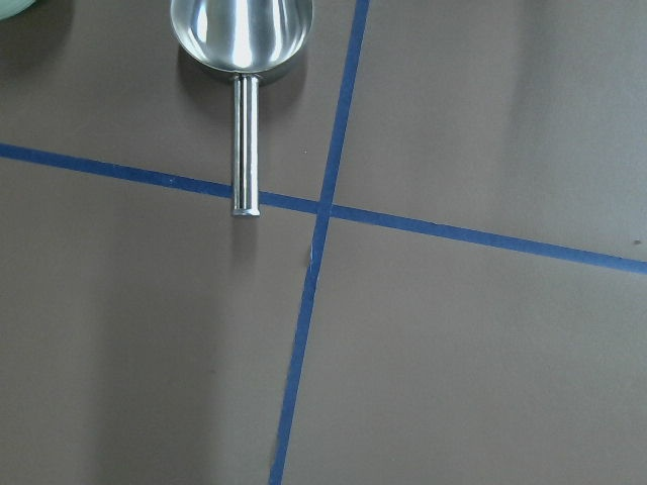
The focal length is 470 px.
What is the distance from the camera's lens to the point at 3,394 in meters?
0.344

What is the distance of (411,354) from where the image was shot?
1.207 feet

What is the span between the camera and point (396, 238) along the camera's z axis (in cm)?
36.6

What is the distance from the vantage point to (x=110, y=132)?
34.8cm

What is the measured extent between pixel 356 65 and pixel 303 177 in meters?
0.096

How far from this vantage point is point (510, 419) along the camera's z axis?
0.375 meters

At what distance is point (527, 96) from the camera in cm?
37.4

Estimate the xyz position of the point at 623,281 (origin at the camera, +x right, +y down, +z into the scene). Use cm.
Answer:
(24.4, 3.3, 38.2)

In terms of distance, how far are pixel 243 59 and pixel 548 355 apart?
0.329m

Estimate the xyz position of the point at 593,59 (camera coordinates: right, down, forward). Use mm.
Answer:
(218, -148, 378)

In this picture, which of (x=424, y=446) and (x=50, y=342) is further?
(x=424, y=446)

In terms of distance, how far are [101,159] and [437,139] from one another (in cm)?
25.6

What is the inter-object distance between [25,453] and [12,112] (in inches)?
9.94

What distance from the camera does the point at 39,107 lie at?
0.344 m

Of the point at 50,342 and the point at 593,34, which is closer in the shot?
the point at 50,342

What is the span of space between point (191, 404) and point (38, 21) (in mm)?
307

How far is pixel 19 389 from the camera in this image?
345 millimetres

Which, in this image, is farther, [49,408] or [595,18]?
[595,18]

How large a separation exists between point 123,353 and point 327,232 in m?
0.178

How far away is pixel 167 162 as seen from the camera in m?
0.351

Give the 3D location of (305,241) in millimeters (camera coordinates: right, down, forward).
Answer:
(-15, 1, 360)
